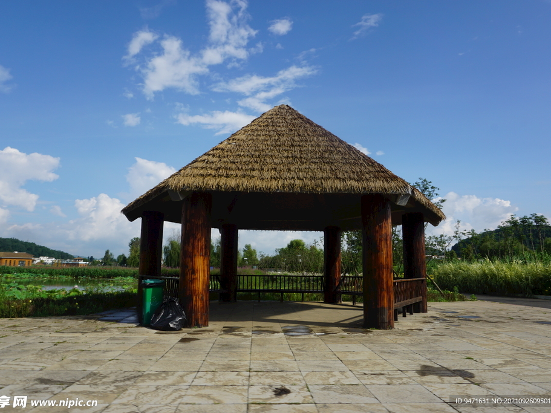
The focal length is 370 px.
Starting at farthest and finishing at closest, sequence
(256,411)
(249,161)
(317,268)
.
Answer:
(317,268) > (249,161) > (256,411)

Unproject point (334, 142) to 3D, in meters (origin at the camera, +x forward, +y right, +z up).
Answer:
(9.02, 1.42, 1.55)

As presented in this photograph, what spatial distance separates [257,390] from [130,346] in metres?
3.11

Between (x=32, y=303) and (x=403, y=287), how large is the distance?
10.1 meters

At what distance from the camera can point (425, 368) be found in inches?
194

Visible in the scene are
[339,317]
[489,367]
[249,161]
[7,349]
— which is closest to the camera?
[489,367]

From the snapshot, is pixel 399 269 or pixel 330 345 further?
pixel 399 269

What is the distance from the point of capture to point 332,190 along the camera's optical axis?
7.43 metres

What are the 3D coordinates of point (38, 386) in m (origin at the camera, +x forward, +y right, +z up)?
(4.08, -2.57, -1.95)

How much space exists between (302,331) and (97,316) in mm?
5536

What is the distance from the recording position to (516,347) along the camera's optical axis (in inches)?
246

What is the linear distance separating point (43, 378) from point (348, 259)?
1734cm

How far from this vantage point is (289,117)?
392 inches

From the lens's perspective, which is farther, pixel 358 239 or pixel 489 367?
pixel 358 239

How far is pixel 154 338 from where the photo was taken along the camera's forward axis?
6.88 meters

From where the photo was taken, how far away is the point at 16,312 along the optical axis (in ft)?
32.1

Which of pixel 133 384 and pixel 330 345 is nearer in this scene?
pixel 133 384

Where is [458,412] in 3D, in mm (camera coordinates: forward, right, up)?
(3424, 1684, -1900)

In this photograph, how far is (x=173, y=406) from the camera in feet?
11.6

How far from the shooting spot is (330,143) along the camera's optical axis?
8947mm

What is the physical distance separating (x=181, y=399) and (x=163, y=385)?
1.73 ft

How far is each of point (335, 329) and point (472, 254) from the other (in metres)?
28.7

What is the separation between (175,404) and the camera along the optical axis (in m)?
3.59
